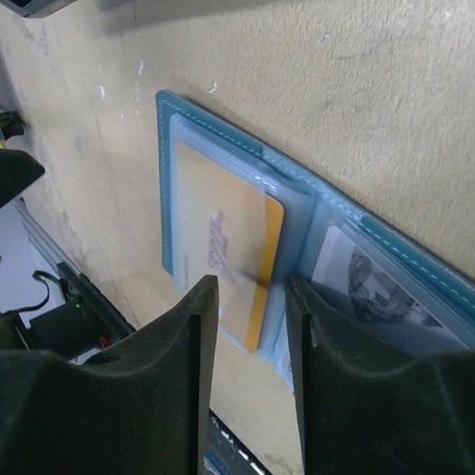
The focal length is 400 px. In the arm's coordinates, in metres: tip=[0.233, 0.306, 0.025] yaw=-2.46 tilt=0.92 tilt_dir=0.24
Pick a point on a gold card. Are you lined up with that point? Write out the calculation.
Gold card: pixel (229, 223)
Going straight down, the gripper lands at: (254, 280)
Offset right in the image ≈ -0.013 m
Offset up in the image ≈ 0.019 m
Image right, in the arm's axes = (cos(yaw), sin(yaw)) = (cos(-2.46), sin(-2.46)) = (-0.777, -0.630)
Image up, in the arm's axes = (-sin(yaw), cos(yaw)) = (0.630, -0.777)
Move = offset right × image right + offset up × image up = -0.013 × (-0.777, -0.630) + 0.019 × (0.630, -0.777) = (0.022, -0.007) m
Target = tip + move = (0.233, 0.306) + (0.022, -0.007) = (0.255, 0.299) m
Length of the move = √(0.022² + (-0.007)²) = 0.023 m
Lined up (within 0.02 m)? 0.023 ≥ 0.02, so no
